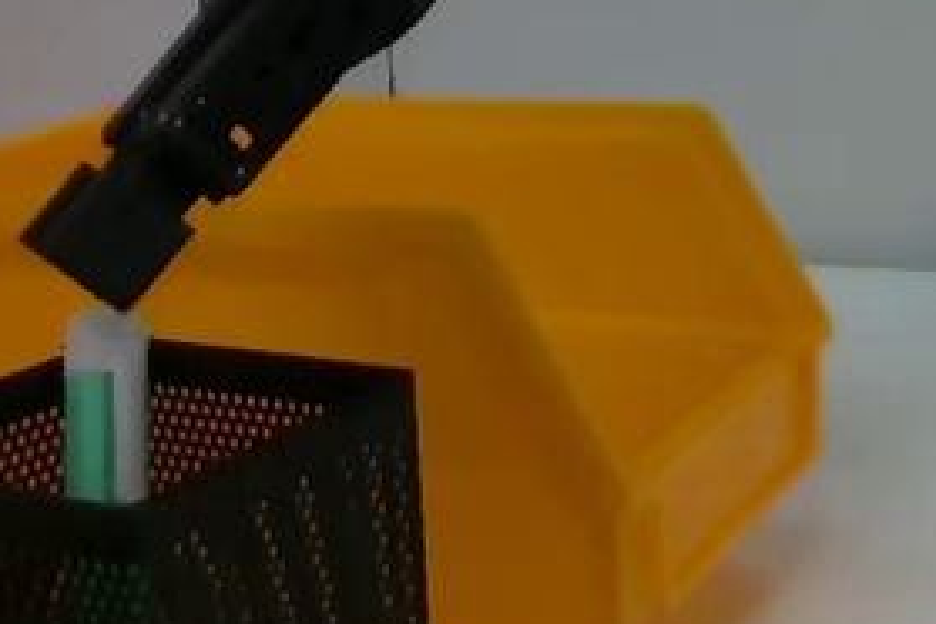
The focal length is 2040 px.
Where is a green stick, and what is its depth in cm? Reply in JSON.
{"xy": [95, 417], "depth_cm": 35.9}
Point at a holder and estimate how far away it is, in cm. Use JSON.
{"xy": [179, 615], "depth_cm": 31.1}
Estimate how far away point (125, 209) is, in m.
0.372
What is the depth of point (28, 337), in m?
0.498
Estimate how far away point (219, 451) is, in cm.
38.2
